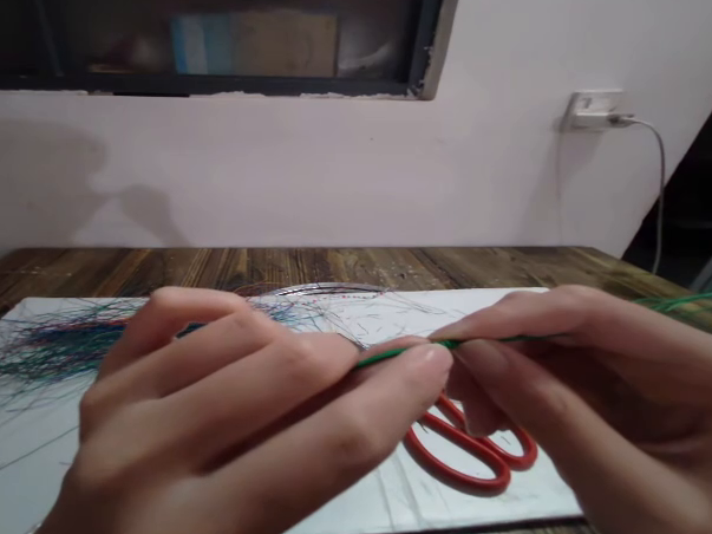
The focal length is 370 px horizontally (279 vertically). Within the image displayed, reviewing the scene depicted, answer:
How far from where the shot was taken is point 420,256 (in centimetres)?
77.6

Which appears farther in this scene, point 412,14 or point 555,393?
point 412,14

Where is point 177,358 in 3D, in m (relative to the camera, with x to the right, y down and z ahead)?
(-0.041, 0.028, 0.084)

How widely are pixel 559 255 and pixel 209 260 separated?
708mm

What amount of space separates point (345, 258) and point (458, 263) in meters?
0.21

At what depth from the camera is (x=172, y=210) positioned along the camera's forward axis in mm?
659

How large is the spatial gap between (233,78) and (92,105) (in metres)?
0.24

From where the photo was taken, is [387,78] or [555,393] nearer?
[555,393]

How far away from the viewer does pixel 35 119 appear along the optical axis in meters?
0.52

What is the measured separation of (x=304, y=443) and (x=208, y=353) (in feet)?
0.10

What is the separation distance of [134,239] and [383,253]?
49.9 cm

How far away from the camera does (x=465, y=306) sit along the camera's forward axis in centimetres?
57.4

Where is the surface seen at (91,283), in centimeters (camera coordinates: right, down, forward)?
(-42.9, 3.8, 55.5)

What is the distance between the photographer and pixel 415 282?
2.184 ft

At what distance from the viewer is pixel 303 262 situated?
0.70 meters

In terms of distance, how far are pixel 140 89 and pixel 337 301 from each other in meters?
0.57

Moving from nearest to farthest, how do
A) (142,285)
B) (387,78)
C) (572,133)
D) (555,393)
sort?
(555,393), (142,285), (387,78), (572,133)

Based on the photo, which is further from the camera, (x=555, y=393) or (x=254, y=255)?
(x=254, y=255)

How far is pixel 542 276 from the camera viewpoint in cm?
74.2

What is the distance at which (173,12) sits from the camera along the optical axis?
0.50 meters

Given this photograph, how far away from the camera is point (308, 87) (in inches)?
23.79

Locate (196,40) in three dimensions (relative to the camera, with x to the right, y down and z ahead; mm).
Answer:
(-257, -494, 530)

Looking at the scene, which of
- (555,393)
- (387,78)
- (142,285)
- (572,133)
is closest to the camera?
(555,393)
